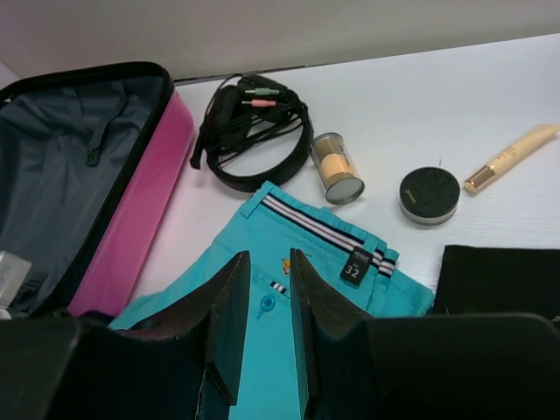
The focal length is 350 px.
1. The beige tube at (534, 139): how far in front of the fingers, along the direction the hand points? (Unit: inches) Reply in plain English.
The beige tube at (534, 139) lies ahead of the gripper tips, along the gripper axis, by 8.9 inches.
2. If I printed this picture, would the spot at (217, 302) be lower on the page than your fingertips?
Yes.
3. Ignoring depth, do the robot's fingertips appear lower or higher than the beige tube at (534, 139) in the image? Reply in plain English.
The robot's fingertips are lower in the image.
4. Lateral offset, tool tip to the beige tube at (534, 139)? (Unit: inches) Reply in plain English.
The side offset from the fingertips to the beige tube at (534, 139) works out to 11.4 inches to the right.
